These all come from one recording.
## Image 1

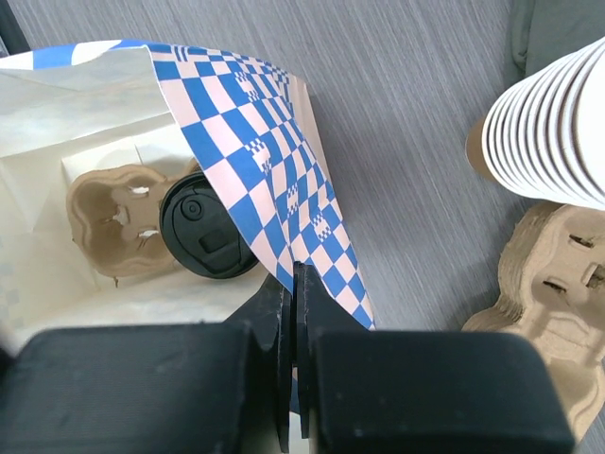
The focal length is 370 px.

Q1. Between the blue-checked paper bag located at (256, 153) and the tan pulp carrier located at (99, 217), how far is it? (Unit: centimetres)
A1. 25.4cm.

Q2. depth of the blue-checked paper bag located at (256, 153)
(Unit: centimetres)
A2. 12.9cm.

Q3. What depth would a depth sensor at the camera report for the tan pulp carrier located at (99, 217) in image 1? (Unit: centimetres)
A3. 32.3cm.

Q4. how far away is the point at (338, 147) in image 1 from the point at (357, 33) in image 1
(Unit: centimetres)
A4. 10.9cm.

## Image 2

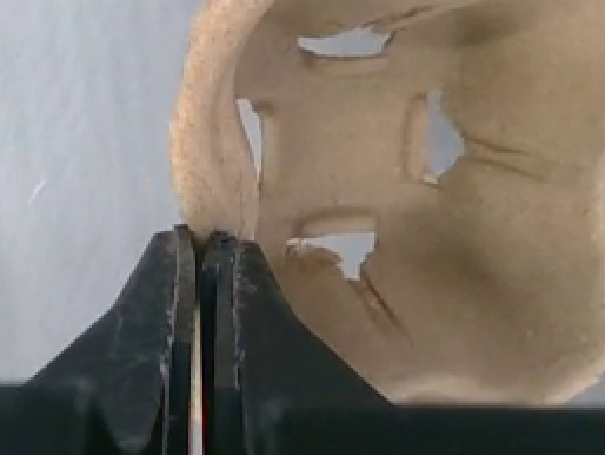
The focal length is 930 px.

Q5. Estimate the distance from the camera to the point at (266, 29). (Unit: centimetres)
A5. 16.0cm.

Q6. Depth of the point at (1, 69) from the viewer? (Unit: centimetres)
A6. 30.7cm.

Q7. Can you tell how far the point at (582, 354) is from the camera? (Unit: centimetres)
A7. 18.8cm.

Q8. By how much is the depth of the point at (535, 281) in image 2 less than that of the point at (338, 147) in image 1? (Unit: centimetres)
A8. 17.4cm.

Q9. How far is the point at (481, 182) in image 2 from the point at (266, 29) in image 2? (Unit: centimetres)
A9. 6.2cm.

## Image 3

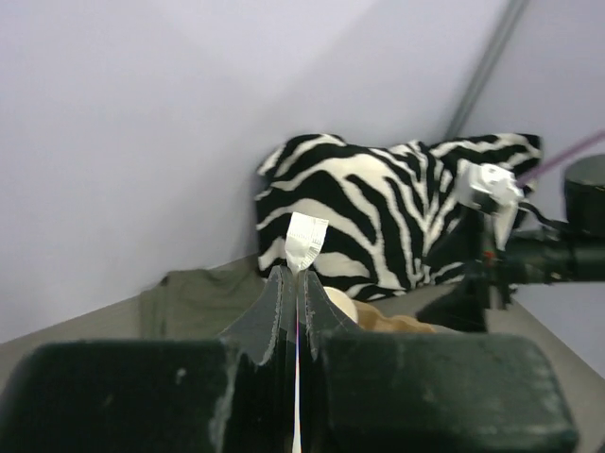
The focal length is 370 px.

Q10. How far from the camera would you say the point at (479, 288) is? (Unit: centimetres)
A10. 35.8cm.

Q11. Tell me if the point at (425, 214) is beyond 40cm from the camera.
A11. Yes.

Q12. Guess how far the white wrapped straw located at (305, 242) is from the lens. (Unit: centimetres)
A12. 14.1cm.

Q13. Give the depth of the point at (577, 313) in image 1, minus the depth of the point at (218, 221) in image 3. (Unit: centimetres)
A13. -46.4cm.

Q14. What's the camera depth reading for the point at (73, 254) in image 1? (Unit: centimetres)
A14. 33.7cm.

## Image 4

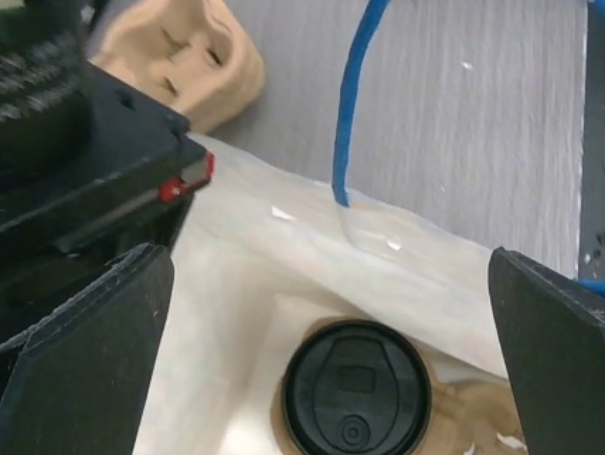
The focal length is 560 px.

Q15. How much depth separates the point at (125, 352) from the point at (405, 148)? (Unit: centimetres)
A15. 33.6cm.

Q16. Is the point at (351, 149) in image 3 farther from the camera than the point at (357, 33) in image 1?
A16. Yes.

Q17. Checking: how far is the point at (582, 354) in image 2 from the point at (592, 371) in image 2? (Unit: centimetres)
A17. 0.4cm.

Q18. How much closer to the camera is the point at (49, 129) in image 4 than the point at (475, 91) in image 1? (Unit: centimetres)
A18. 22.6cm.

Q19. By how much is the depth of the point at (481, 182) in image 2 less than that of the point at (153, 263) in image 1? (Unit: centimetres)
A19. 13.9cm.

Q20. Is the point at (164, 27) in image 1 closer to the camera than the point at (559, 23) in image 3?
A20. Yes.

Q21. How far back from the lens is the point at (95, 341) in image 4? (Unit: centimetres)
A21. 10.8cm.

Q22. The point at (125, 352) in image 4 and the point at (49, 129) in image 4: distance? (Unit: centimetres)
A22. 5.1cm.

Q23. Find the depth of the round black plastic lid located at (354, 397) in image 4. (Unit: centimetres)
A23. 32.4cm.

